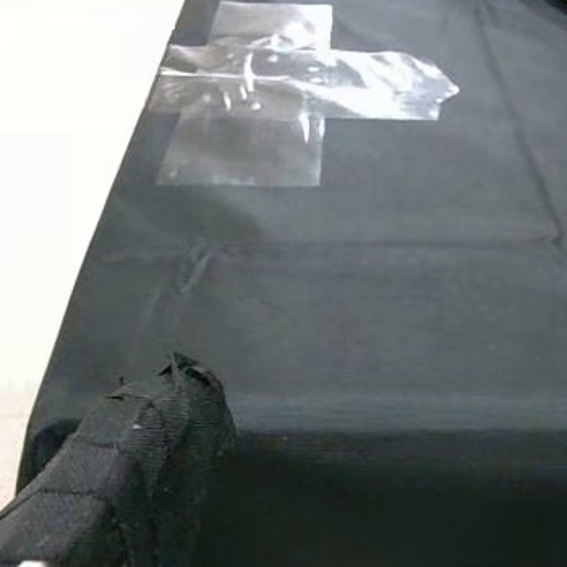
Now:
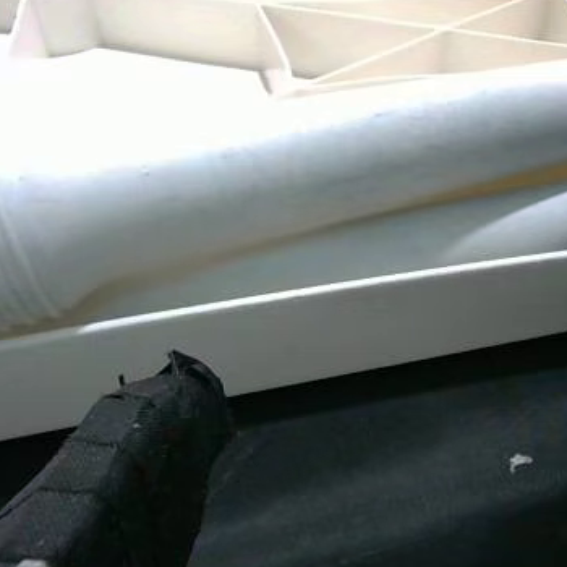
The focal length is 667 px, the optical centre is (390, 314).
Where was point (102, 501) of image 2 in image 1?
on the gripper
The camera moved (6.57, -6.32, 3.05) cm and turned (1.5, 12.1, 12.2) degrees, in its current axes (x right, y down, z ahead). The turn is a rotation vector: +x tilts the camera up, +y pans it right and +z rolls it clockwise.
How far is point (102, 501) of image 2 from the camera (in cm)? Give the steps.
Same point in image 1: it moves with the camera, so can't triangulate
Estimated depth ≈ 6.5 cm
